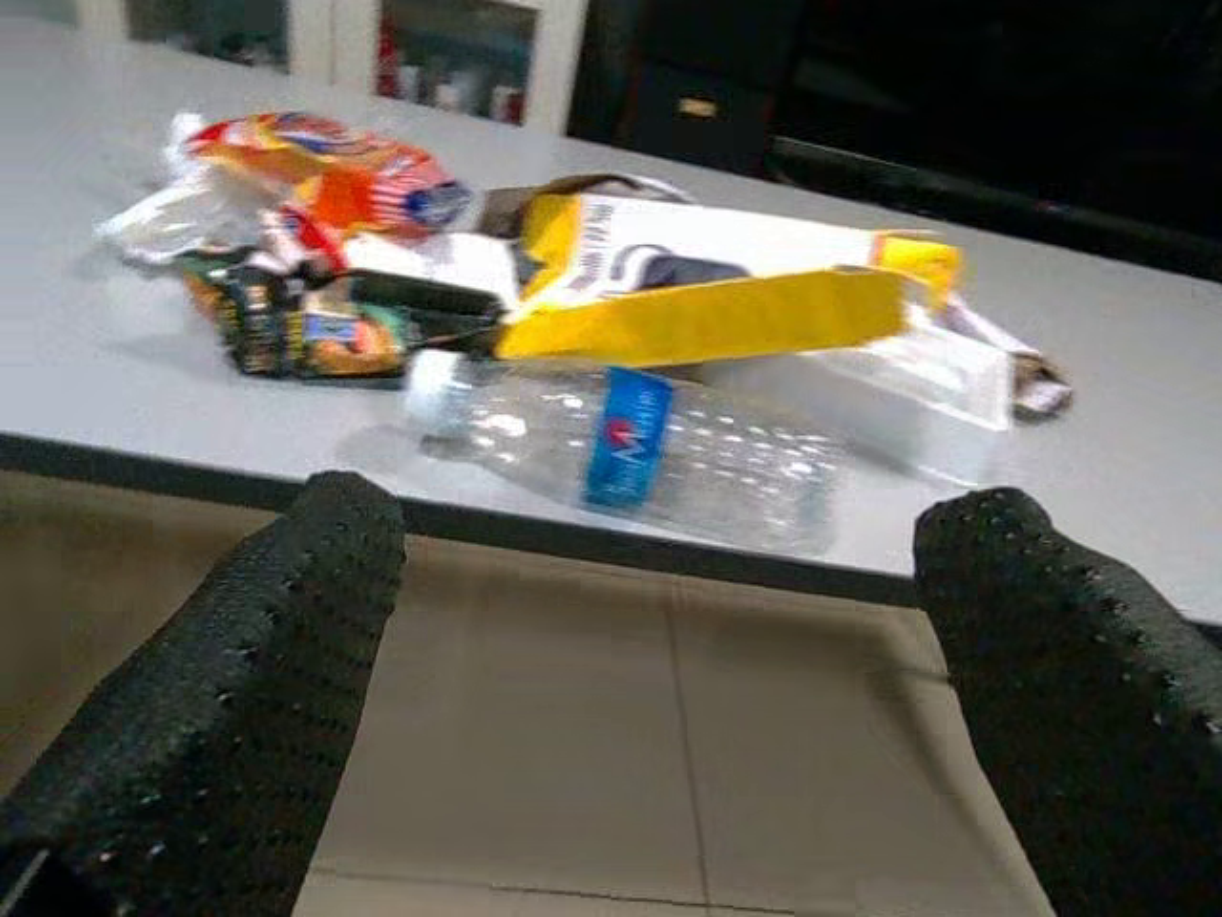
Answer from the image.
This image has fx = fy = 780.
Measured from the camera, the blue label at (631, 430) is 10 inches away.
The span of the bottle at (684, 457) from edge to edge is 2 inches.
The true width of the blue label at (631, 430) is 1 inch.
Going straight from the white cap at (430, 377) to the bottle at (684, 457) covers 4 inches.
